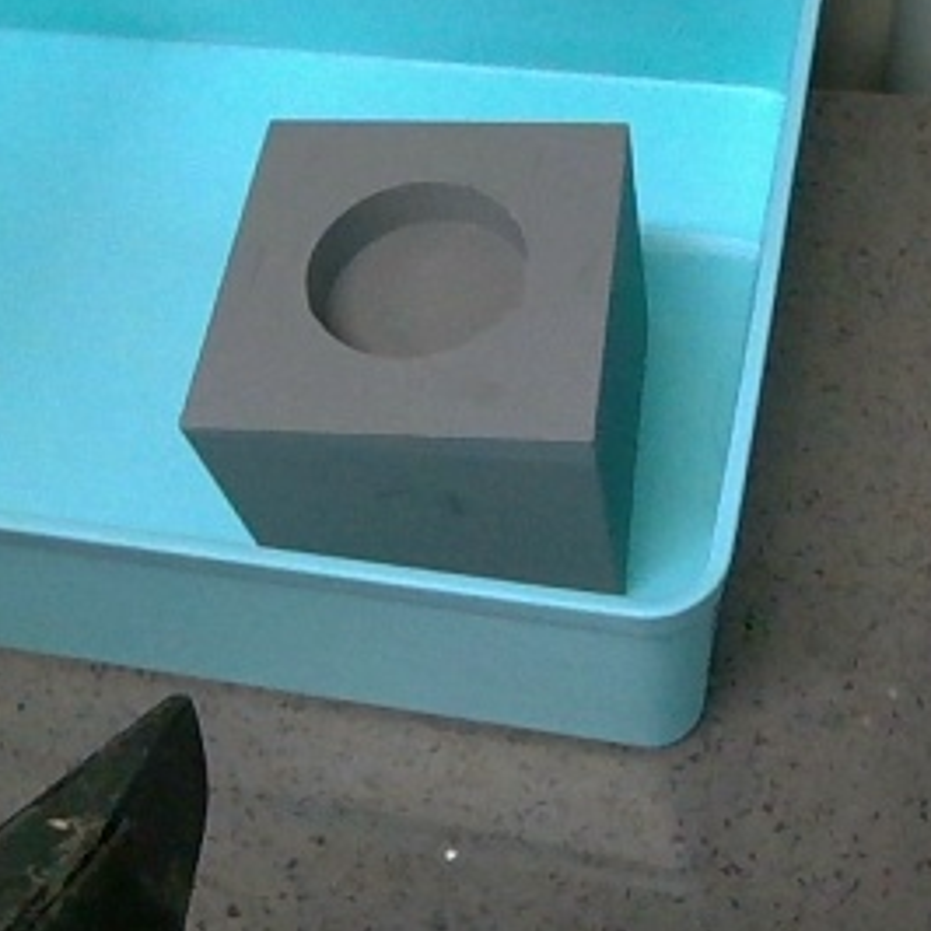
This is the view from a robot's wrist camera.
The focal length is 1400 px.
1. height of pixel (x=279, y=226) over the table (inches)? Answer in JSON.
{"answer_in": 3}
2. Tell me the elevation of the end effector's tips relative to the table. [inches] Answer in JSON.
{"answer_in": 9}
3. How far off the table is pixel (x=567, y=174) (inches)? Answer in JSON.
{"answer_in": 3}
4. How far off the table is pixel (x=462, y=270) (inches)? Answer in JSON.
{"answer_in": 3}
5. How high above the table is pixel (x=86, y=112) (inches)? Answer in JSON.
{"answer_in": 0}
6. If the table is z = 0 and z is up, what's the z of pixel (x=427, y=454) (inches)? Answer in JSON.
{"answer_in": 3}
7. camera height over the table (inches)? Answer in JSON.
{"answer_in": 13}
